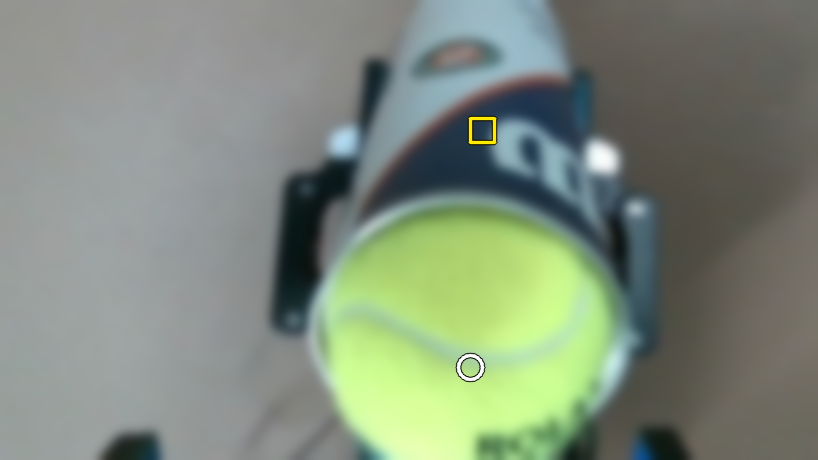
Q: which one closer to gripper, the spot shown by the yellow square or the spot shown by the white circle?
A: the spot shown by the white circle
